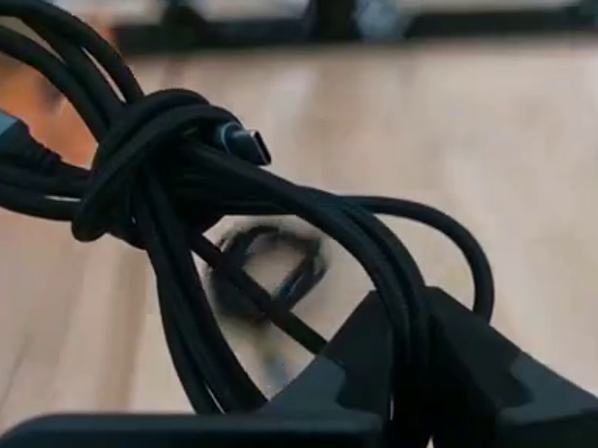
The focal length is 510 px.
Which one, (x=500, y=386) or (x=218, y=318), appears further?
(x=218, y=318)

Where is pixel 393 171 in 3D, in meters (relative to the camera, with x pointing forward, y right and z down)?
(0.421, 0.080, -0.044)

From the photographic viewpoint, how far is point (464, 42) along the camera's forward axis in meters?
0.57

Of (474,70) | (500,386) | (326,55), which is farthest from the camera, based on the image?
(326,55)

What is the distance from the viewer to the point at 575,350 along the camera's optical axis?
0.29m

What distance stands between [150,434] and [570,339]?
0.32 meters

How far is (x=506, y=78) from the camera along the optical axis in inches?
20.36

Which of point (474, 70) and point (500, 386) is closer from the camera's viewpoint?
point (500, 386)

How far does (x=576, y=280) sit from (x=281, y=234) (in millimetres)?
209

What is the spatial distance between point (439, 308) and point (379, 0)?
590 millimetres

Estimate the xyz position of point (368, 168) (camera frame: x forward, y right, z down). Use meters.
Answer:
(0.426, 0.060, -0.047)

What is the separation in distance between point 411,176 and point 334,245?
100 mm

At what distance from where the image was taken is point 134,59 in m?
0.57

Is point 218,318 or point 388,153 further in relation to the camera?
point 388,153

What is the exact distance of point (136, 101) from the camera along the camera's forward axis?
115 millimetres

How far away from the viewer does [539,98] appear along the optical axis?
0.49 m

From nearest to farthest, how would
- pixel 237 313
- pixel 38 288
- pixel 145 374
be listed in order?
1. pixel 145 374
2. pixel 237 313
3. pixel 38 288

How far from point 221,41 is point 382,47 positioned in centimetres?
18.1

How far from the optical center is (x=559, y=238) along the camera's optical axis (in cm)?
35.7

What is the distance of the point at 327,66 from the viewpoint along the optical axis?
0.55 m

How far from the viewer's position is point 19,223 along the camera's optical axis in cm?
40.3

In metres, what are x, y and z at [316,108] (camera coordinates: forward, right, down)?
(0.496, 0.019, -0.114)

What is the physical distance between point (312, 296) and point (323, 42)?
35.9 centimetres
